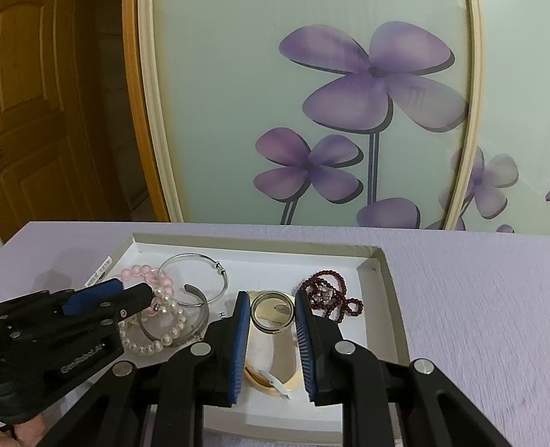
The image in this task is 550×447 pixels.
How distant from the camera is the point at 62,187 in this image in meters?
1.124

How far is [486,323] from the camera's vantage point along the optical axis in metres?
0.181

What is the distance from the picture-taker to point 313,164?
2.080 feet

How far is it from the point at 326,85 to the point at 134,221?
186.2cm

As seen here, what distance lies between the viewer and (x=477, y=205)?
65.4 cm

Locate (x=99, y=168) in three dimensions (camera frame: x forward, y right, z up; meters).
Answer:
(1.484, -1.214, 0.392)

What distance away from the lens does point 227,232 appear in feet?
1.108

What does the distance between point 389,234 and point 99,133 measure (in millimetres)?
1903

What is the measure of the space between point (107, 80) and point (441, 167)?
6.984 ft

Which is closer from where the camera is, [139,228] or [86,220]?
[139,228]

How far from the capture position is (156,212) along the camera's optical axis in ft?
2.383

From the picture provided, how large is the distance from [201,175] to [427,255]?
58.6 cm

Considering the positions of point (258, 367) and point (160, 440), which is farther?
point (258, 367)

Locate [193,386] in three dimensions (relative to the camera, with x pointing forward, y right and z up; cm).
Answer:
(5.9, -2.2, -4.5)

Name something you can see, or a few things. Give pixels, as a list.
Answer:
- round silver ring [271, 312]
- yellow watch [273, 375]

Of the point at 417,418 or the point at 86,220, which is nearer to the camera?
the point at 417,418

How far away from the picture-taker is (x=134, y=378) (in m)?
0.059

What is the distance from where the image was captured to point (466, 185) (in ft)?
1.902
